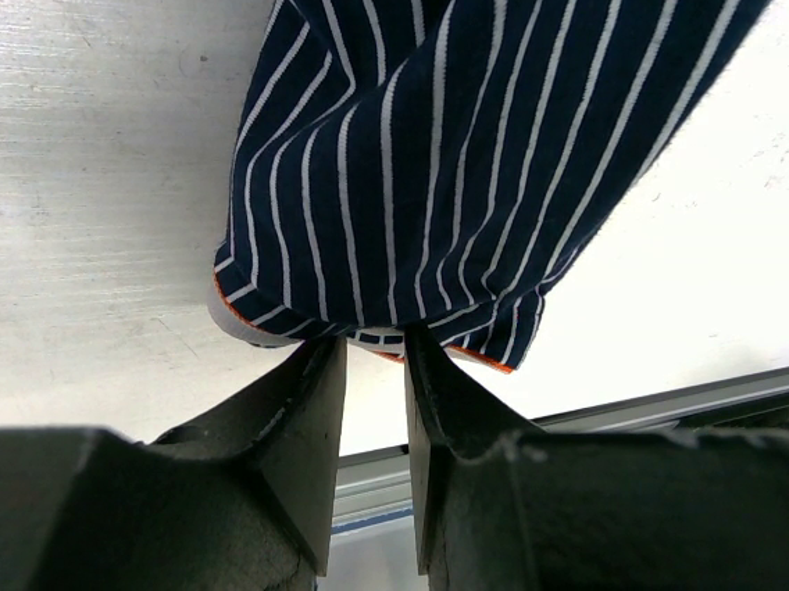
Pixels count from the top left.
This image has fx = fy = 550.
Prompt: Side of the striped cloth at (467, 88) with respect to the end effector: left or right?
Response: right

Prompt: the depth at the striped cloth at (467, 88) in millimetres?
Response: 83 mm

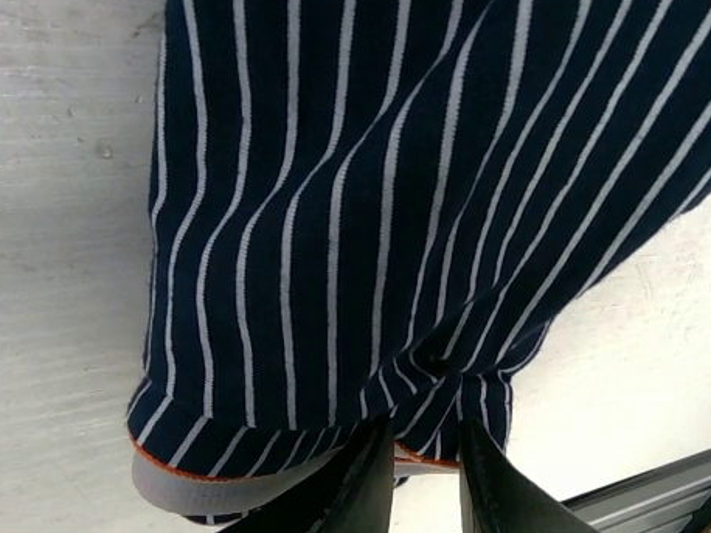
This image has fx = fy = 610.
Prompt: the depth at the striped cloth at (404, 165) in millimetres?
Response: 95 mm

